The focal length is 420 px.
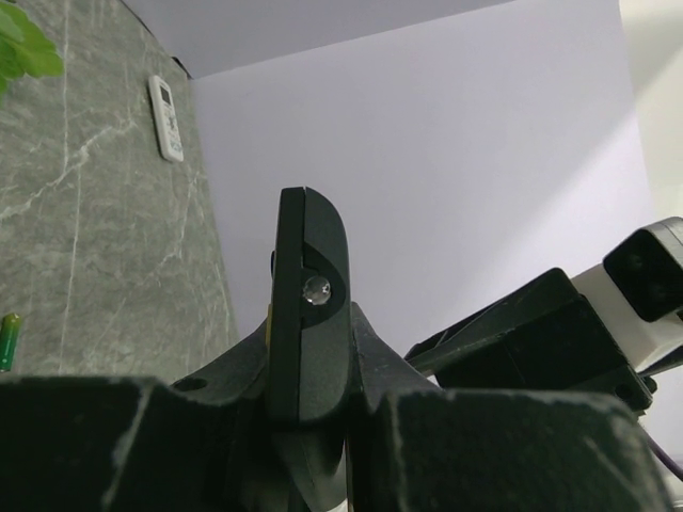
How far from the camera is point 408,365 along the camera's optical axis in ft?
0.288

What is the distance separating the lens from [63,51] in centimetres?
46.1

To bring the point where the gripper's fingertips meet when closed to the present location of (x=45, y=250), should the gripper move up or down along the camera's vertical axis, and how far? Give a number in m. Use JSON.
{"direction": "up", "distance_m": 0.025}

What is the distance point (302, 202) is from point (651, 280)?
0.719 ft

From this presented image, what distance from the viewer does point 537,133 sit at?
835mm

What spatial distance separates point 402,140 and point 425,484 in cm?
86.8

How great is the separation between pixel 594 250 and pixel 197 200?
77.4 cm

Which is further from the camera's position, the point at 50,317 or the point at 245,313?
the point at 245,313

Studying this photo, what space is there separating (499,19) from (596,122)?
0.933 feet

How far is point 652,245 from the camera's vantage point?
209 millimetres

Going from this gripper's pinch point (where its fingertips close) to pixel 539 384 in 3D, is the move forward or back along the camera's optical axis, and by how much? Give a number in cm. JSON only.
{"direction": "forward", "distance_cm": 8.0}

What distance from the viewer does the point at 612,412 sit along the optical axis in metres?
0.033

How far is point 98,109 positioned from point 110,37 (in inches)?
5.56

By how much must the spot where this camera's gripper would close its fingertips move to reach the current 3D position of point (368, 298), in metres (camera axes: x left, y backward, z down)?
(-0.063, -0.694, 0.062)

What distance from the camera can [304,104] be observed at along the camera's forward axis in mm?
864

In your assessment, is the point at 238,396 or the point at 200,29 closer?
the point at 238,396

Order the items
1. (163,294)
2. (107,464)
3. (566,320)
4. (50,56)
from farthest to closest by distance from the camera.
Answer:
(163,294), (50,56), (566,320), (107,464)

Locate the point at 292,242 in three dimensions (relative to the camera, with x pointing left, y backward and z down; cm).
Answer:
(0.8, -7.3, -0.3)

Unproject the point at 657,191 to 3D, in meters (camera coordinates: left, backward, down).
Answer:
(-0.661, -0.859, -0.140)

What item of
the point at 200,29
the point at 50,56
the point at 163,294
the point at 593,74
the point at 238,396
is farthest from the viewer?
the point at 593,74

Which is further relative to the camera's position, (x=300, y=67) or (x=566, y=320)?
(x=300, y=67)

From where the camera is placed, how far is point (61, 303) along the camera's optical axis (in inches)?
14.96

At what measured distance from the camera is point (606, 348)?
8.57 inches

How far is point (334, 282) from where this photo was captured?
7.0 cm

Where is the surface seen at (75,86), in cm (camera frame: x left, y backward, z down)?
(30.1, -46.9, -19.5)

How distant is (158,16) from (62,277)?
53.7 centimetres

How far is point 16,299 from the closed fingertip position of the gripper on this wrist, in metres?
0.315
